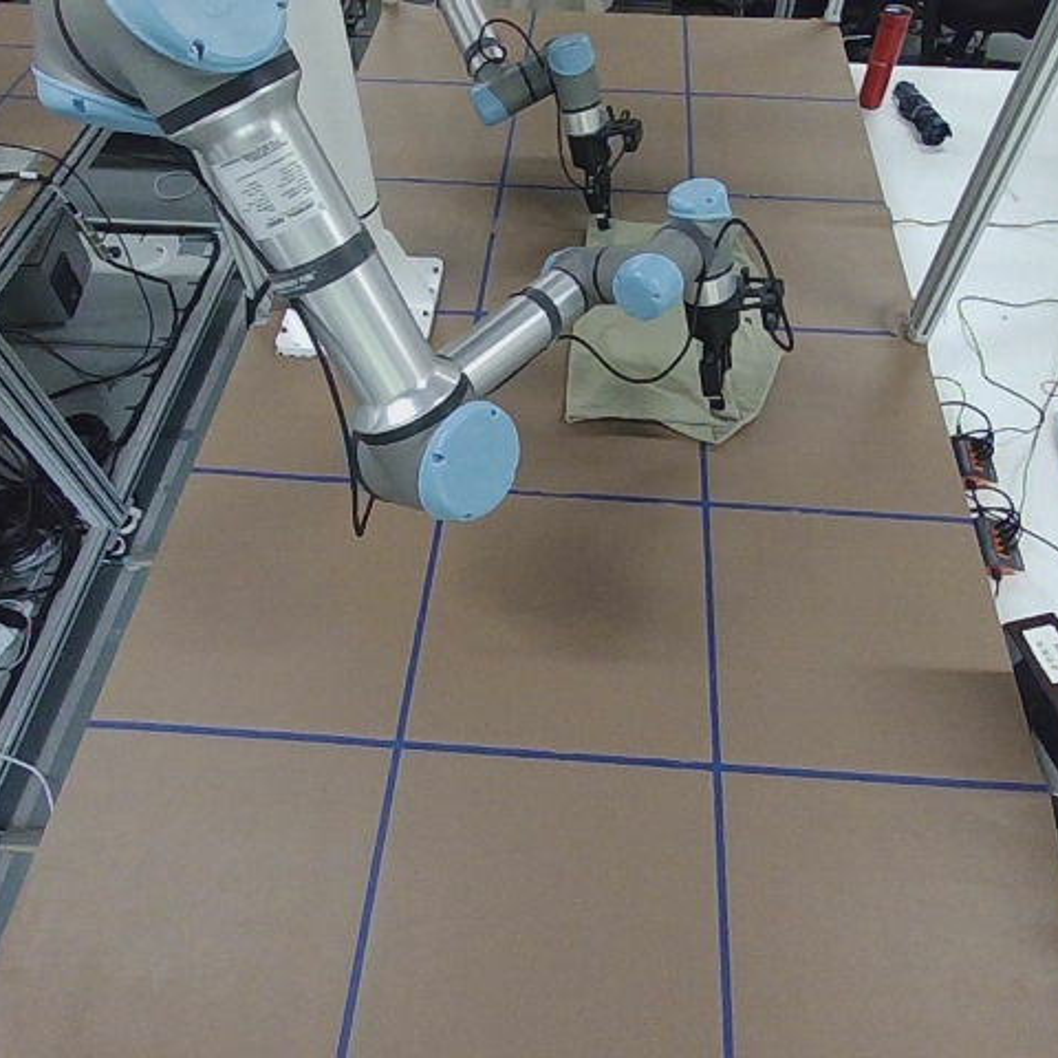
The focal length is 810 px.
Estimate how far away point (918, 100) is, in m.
2.049
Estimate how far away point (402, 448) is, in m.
0.746
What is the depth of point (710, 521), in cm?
122.5
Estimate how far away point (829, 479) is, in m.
1.273
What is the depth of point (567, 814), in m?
0.976
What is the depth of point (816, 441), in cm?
131.5
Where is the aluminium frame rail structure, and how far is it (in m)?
(16, 428), 1.754 m
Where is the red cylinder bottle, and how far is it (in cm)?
(891, 36), 195.2 cm
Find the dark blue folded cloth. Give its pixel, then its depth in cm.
(922, 113), 202.6 cm
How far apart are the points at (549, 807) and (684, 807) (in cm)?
16.2
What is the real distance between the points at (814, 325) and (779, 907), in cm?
98.0
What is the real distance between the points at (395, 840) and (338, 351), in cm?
58.2
